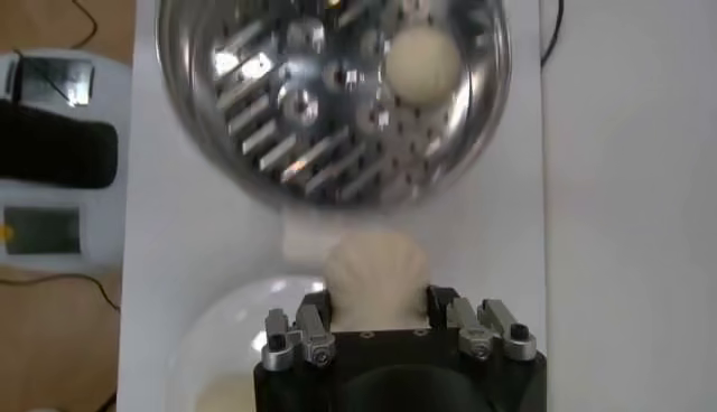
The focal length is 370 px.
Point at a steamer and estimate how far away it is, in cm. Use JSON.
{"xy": [270, 146], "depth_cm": 36.1}
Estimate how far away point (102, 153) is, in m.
0.906
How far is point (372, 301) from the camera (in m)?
0.223
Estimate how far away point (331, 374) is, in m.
0.139
